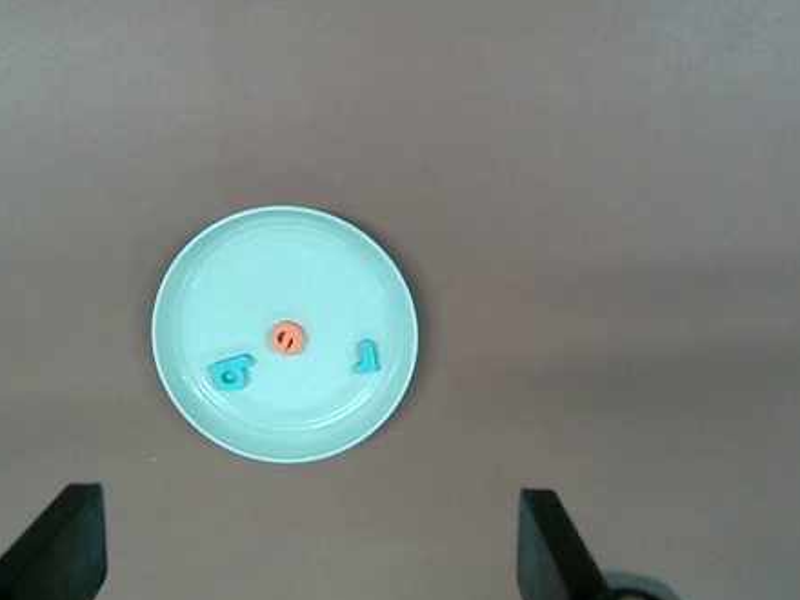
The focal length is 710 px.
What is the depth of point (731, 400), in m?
0.550
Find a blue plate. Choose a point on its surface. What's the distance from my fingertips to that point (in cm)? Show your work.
Where the fingertips would meet: at (318, 504), depth ≈ 16.4 cm
Blue plate: at (280, 391), depth ≈ 55.1 cm
Ahead = object depth - fingertip depth = 55.1 - 16.4 = 38.7 cm
Right of the fingertips ≈ -5.5 cm
Down from the fingertips ≈ 5.3 cm
Distance = √(ahead² + right² + down²) = √(38.7² + (-5.5)² + 5.3²) = 39.4 cm
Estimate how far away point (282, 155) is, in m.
0.527
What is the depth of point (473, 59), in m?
0.513
